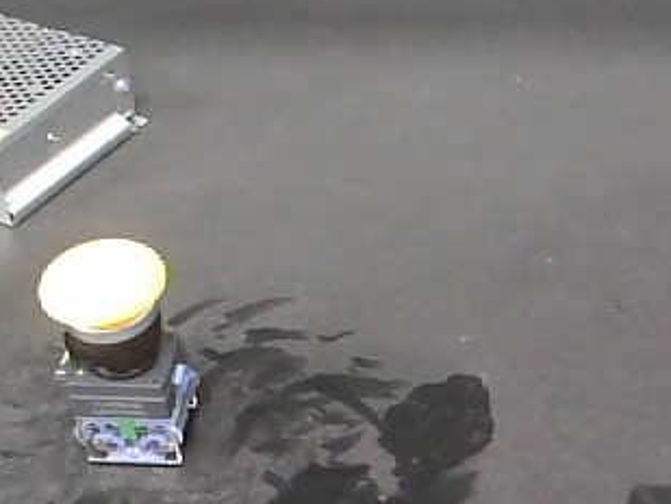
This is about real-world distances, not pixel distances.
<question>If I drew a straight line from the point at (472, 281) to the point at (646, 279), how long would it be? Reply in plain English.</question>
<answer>That's roughly 70 mm.</answer>
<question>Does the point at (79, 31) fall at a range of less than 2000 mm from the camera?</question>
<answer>Yes</answer>
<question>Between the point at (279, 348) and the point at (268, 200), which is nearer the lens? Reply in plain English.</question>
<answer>The closer one is the point at (279, 348).</answer>
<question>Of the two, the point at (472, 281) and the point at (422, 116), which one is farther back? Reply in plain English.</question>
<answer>Looks like the point at (422, 116).</answer>
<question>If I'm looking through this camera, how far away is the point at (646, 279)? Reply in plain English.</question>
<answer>Roughly 430 mm.</answer>
